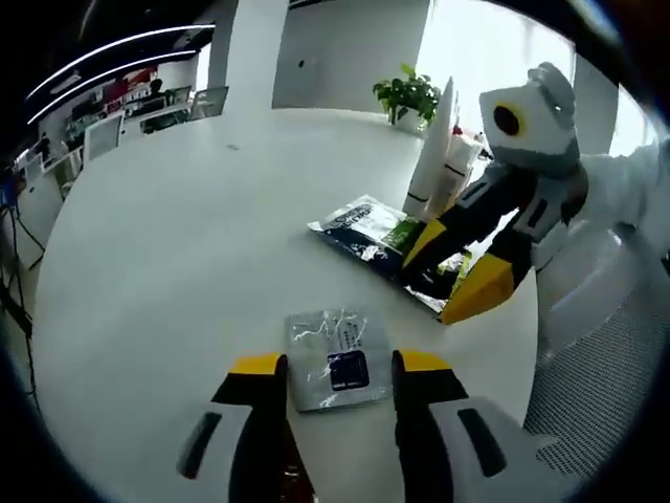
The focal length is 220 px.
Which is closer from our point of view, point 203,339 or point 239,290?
point 203,339

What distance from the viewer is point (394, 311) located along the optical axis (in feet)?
0.532

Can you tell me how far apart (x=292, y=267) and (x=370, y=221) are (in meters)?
0.108

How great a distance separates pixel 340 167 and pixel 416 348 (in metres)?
0.316

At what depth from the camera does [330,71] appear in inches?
88.65

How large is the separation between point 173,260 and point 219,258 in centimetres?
4.7

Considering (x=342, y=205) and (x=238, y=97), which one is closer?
(x=342, y=205)

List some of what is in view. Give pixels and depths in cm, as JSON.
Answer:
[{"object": "round white table", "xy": [157, 261], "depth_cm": 15.2}, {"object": "dark label", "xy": [333, 356], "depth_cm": 12.1}]

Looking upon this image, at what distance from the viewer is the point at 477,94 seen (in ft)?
5.028

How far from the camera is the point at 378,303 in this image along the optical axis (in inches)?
6.53

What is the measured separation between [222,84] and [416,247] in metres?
2.946

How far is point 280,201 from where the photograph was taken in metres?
0.251

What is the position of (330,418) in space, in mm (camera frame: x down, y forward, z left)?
(94, 98, 5)

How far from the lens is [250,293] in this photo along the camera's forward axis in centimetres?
15.3

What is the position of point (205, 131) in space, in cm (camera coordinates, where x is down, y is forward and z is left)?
(-36.0, 50.1, 39.9)

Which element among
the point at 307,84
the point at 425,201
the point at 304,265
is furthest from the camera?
the point at 307,84

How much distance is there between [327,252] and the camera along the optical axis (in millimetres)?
200

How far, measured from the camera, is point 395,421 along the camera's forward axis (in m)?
0.100
